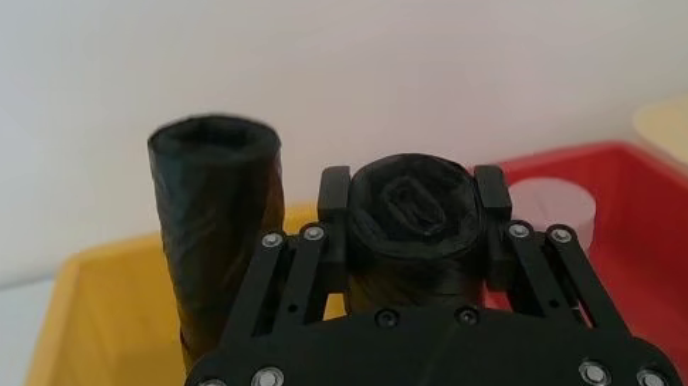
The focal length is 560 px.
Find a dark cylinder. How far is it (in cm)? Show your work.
Position in the image: (414, 217)
Edge pixels: (348, 232), (483, 232)
Size in pixels = 483 - 348 = 135 px
True size ≈ 3.9 cm
Depth = focal length * true size / size in pixels = 560 * 3.9 / 135 = 16.2 cm
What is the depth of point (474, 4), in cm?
43.4
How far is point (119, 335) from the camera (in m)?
0.338
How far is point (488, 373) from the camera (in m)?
0.108
